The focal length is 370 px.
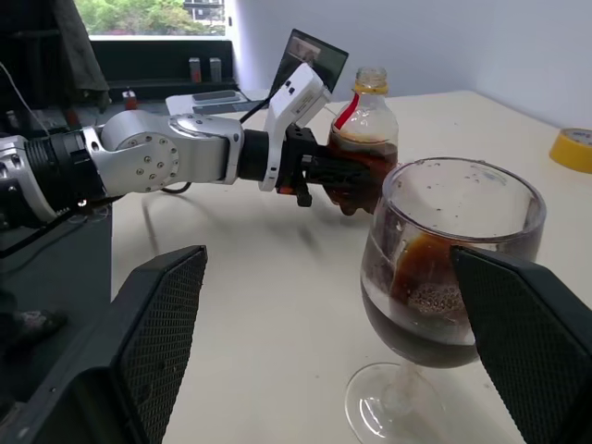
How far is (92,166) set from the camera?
28.2cm

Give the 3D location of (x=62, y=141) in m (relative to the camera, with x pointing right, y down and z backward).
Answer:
(-0.176, -0.061, -0.280)

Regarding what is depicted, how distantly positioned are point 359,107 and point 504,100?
56.9 cm

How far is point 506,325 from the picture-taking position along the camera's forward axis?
3.06 inches

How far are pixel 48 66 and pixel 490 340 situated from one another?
143.9 cm

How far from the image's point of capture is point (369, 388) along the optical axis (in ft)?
0.829

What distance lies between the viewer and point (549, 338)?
0.065m

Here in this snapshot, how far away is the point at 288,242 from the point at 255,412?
0.564 feet

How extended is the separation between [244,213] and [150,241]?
104 mm

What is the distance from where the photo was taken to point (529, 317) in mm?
70

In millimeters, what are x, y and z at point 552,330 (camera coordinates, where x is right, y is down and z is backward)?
(46, 19, -64)

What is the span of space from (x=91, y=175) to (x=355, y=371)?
0.820 ft

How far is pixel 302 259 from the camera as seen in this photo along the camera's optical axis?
356 mm

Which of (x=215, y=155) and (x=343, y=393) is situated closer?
(x=343, y=393)

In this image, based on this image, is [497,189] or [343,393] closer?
[497,189]

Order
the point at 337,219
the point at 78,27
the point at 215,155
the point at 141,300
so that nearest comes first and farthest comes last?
the point at 141,300
the point at 215,155
the point at 337,219
the point at 78,27

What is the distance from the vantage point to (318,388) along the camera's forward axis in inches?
9.94

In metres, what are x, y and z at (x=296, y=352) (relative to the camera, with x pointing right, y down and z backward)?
(0.004, 0.098, -0.273)

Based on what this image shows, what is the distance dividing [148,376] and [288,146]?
0.285 meters

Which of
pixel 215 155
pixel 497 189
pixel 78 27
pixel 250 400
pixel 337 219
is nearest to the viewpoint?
pixel 497 189

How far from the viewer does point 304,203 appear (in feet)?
1.196

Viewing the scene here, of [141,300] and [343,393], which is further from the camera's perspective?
[343,393]

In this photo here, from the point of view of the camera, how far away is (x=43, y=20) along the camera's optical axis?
1096mm
